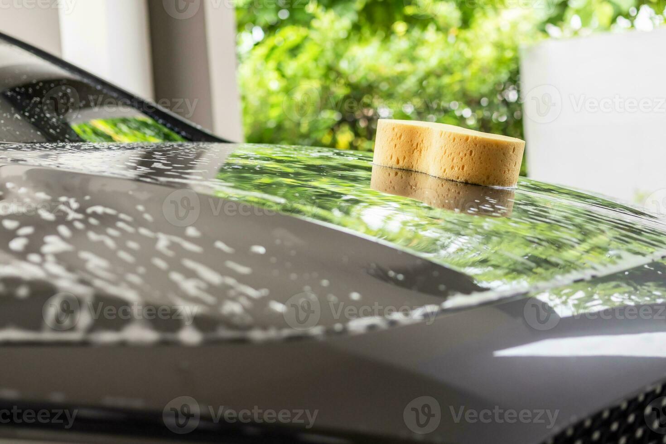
Operator: Longest side of the yellow sponge located at (x=449, y=152) — how long in inches? Tell me briefly.
Robot: I'd say 7.3 inches.
Operator: camera to the yellow sponge located at (x=449, y=152) distance pls
Use inches. Tell me briefly.
Robot: Roughly 39.8 inches.
